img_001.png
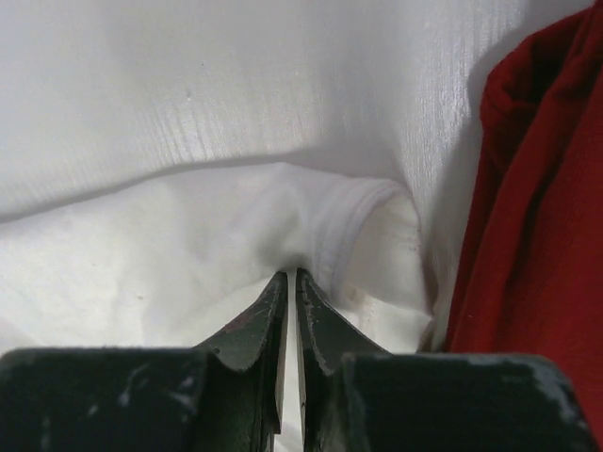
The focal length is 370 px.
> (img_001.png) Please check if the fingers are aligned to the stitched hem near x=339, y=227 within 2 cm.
no
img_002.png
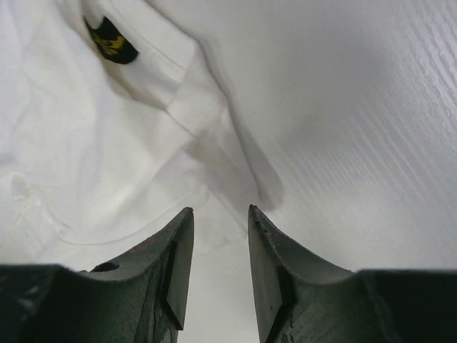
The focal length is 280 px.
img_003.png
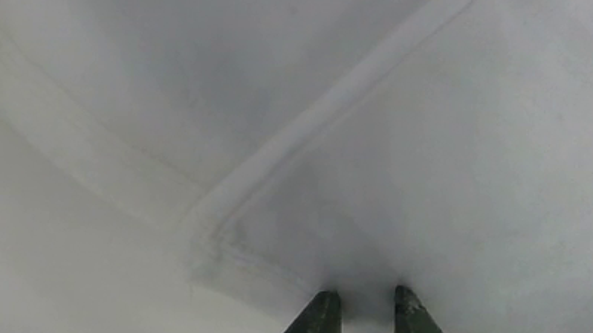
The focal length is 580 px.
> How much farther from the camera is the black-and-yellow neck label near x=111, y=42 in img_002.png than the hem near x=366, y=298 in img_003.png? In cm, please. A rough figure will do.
4 cm
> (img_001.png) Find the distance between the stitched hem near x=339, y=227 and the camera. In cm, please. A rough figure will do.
roughly 13 cm
